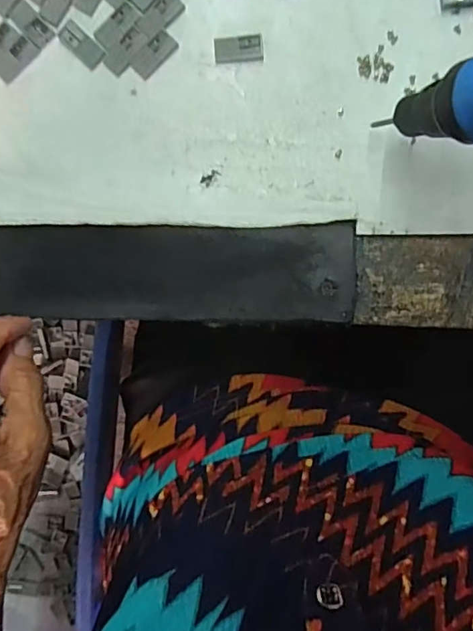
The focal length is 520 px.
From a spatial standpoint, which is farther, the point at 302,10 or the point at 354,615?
the point at 302,10

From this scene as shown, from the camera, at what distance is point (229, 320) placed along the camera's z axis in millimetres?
290

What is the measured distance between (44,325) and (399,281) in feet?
1.084

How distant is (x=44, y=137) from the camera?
0.301 meters

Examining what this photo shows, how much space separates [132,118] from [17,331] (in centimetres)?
13.4

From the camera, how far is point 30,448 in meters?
0.265

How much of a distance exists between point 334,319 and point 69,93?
0.661 feet

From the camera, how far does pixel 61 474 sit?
503 mm

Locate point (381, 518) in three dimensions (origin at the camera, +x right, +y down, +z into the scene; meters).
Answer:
(0.074, 0.102, 0.267)

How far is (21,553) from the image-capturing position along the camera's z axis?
20.44 inches

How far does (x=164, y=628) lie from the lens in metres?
0.244

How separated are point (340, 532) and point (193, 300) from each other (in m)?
0.142

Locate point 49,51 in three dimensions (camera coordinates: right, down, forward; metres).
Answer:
(-0.108, -0.154, 0.295)

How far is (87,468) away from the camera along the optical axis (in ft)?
1.409

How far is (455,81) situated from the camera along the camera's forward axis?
185 millimetres

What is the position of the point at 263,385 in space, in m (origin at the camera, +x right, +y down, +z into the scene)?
(0.021, 0.051, 0.388)

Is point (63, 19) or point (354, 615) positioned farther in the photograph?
point (63, 19)

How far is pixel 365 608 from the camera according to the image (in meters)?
0.235

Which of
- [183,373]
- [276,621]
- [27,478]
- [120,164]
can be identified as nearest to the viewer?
[276,621]

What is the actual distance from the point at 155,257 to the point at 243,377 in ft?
0.455

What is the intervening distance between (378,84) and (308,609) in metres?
0.263

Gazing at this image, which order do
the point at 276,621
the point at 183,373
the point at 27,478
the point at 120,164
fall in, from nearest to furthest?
1. the point at 276,621
2. the point at 27,478
3. the point at 120,164
4. the point at 183,373

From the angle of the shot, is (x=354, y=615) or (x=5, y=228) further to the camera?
(x=5, y=228)
